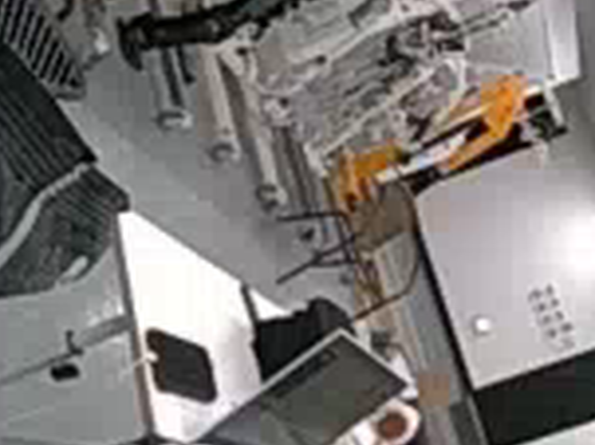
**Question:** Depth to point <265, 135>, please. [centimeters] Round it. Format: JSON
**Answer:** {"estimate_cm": 476}

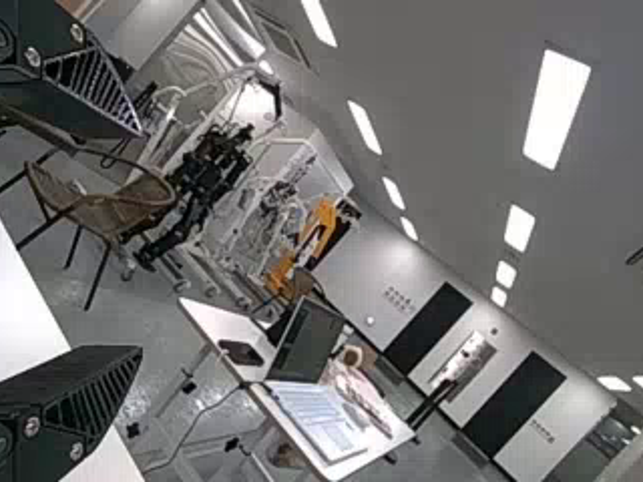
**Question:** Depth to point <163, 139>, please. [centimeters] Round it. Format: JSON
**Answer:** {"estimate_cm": 385}

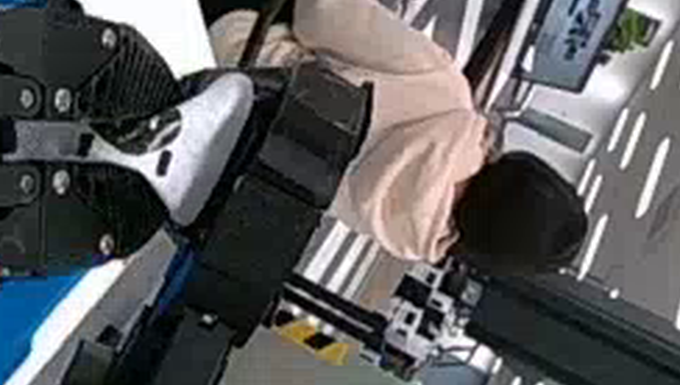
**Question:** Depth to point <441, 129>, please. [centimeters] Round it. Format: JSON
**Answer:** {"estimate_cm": 98}

